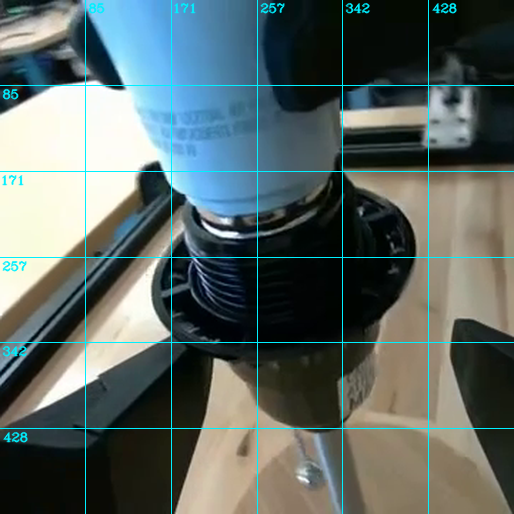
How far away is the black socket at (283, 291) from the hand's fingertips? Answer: 1.3 inches.
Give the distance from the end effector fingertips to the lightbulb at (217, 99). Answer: 2.6 inches.
